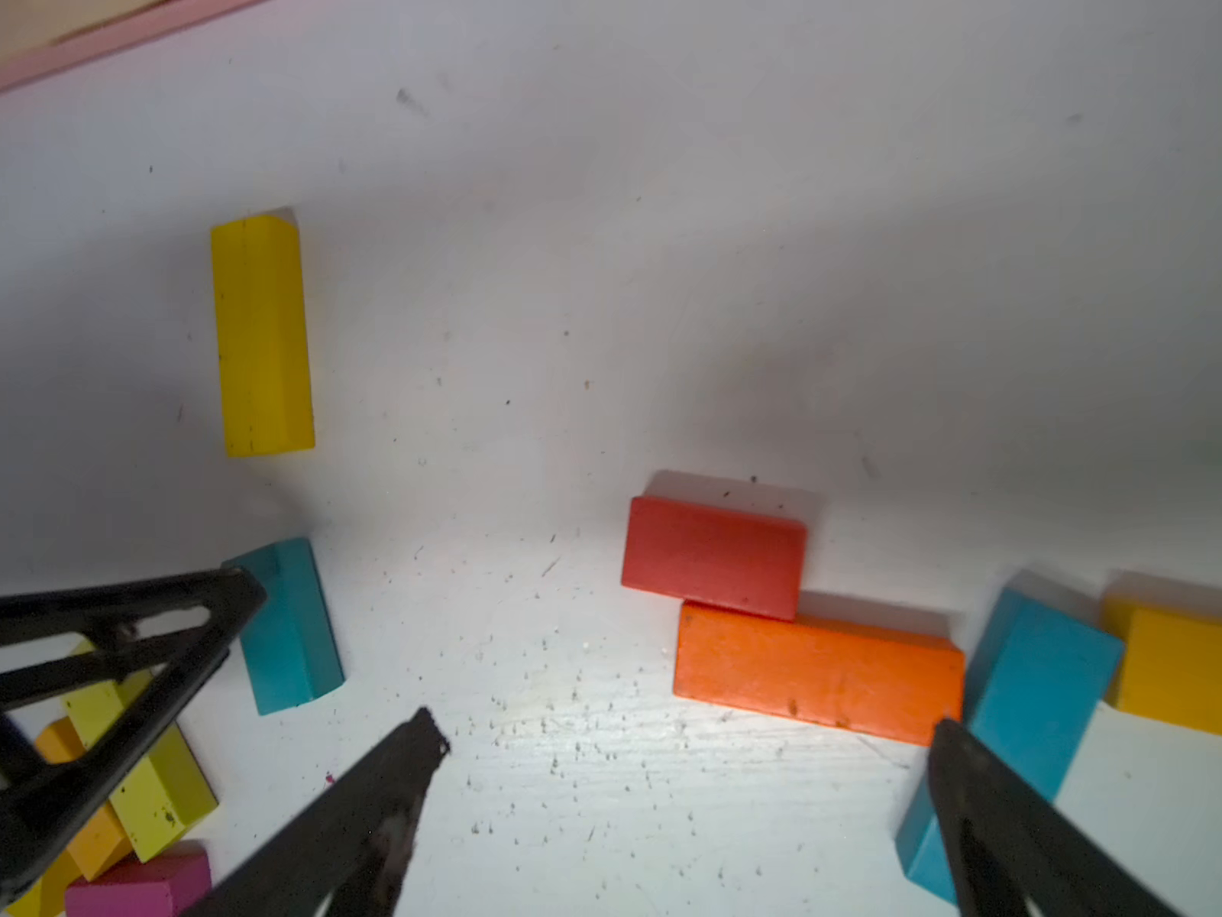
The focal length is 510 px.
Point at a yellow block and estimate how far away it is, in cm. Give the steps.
Pixel: (253, 246)
Endpoints: (252, 217), (270, 453)
Size in pixels = √((270 − 252)² + (453 − 217)²) = 237 px
True size ≈ 8.9 cm
Depth = focal length × true size ÷ size in pixels = 510 × 8.9 ÷ 237 = 19.2 cm
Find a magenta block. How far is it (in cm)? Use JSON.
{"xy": [141, 880], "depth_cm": 22.0}
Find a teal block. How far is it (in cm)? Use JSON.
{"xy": [294, 666], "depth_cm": 20.1}
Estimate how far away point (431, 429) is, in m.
0.206
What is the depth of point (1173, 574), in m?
0.160
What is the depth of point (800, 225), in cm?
18.1
